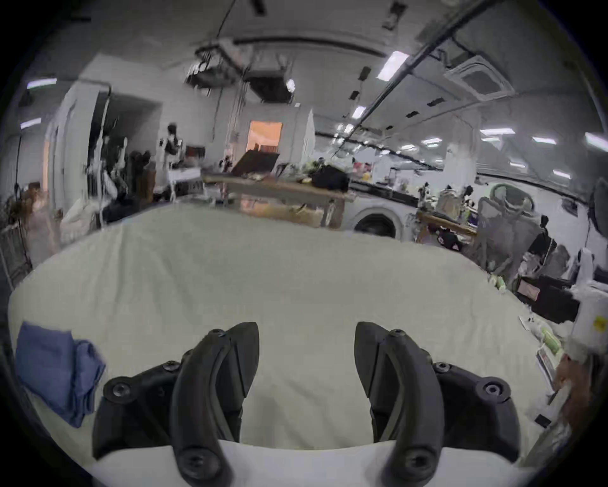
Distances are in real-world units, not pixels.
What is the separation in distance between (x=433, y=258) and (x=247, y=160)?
1.248 m

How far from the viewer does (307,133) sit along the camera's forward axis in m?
5.316

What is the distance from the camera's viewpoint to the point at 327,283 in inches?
17.77

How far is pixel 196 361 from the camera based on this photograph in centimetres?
5.9

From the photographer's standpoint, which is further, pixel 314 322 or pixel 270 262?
pixel 270 262

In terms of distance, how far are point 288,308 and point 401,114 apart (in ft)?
27.600

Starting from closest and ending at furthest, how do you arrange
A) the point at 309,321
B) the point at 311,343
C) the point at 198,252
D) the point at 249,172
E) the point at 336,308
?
the point at 311,343 → the point at 309,321 → the point at 336,308 → the point at 198,252 → the point at 249,172

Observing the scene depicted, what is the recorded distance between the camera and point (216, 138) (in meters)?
4.578

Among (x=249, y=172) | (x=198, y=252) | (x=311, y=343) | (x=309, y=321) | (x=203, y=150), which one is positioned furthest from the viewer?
(x=203, y=150)

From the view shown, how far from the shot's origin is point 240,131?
499.1 centimetres

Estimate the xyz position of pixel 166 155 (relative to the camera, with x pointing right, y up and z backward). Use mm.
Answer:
(-2491, 1603, -2364)

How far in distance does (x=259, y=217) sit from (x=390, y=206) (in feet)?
3.012

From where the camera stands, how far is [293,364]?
22.7cm

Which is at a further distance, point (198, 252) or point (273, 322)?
point (198, 252)

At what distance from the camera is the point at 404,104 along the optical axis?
4962 mm

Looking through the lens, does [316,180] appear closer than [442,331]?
No

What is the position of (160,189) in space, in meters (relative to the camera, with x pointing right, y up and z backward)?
(-2.640, 0.996, -2.517)

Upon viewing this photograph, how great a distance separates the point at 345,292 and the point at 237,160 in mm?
6164

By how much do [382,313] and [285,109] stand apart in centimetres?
643.7

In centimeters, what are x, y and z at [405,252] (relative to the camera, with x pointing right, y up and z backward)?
(53.8, -4.3, -86.2)

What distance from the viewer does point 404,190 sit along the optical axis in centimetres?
128.8

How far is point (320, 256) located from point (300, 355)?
0.385 m

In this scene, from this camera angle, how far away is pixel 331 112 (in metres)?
5.838
